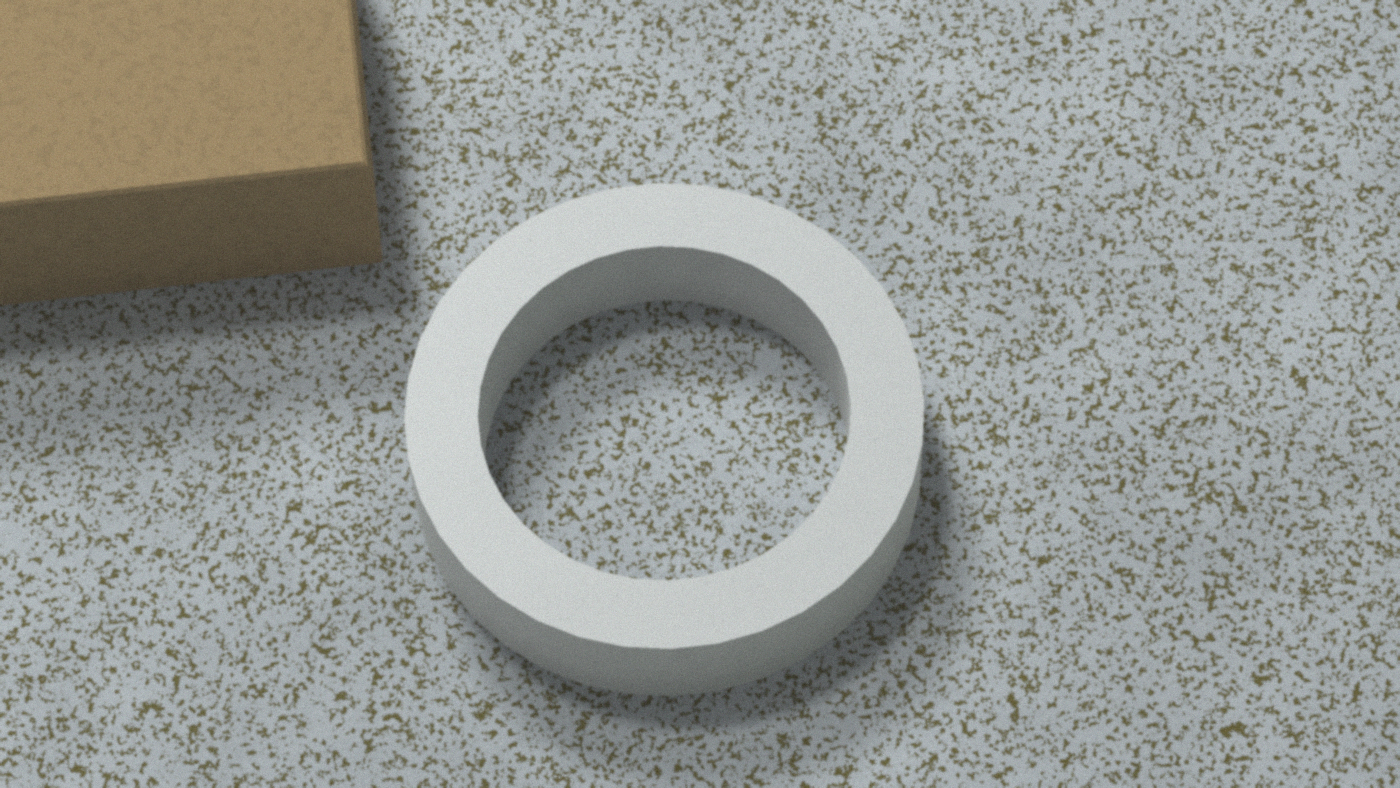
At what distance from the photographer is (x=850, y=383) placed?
0.964 m

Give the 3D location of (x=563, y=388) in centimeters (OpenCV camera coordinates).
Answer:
(-2.9, -0.1, 99.1)

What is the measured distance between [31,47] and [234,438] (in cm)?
9.1

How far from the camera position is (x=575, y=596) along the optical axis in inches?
37.14

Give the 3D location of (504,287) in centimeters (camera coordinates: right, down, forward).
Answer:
(-4.0, -2.2, 97.5)

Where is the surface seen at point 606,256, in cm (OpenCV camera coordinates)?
(-1.9, -2.8, 97.8)

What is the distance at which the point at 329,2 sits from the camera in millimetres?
984

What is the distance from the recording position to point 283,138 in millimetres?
970

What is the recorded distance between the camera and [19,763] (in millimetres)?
955

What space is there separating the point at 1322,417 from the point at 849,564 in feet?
0.366

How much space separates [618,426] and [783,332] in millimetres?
40

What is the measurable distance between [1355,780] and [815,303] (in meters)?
0.146

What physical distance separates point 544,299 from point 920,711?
0.116 m

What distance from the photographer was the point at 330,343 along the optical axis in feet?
3.270

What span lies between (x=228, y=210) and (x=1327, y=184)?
9.22 inches

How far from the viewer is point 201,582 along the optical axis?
3.190ft

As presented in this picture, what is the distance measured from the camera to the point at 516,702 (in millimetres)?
959

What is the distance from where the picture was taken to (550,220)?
98.2 centimetres
